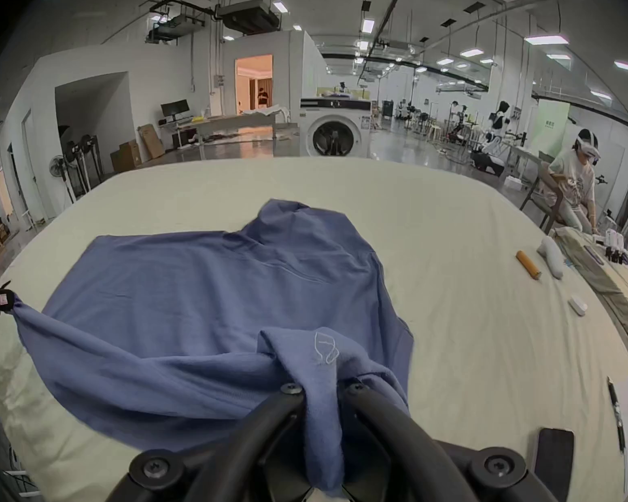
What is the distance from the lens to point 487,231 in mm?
442

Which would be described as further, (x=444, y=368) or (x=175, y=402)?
(x=444, y=368)

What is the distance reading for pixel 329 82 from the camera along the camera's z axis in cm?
608.0

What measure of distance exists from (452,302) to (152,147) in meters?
6.129

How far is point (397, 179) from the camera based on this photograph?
0.676 meters

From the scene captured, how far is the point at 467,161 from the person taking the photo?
13.466ft

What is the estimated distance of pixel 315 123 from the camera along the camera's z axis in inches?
69.06

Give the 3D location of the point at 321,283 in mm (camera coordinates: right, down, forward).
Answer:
(10, 43, 306)

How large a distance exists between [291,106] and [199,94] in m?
2.633

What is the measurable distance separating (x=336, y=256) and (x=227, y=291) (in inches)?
6.52

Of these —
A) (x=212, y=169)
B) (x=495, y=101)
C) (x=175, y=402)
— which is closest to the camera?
(x=175, y=402)

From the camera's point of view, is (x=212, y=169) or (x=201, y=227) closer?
(x=201, y=227)

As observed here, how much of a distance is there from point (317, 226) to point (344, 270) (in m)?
0.098

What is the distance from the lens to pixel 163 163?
3.845m

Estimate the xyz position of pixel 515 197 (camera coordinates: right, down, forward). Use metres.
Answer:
(3.067, -0.940, 2.592)

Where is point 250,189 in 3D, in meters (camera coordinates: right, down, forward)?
(-0.171, -0.168, 0.596)

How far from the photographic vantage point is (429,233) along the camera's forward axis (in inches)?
16.27

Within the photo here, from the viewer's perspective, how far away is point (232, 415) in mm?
113

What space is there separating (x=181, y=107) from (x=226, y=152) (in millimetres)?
2472

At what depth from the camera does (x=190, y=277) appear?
31.5 cm

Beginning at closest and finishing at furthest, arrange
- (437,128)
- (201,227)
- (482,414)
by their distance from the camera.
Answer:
(482,414) → (201,227) → (437,128)

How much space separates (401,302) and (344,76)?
7951mm

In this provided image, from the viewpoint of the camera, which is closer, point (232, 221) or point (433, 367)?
point (433, 367)
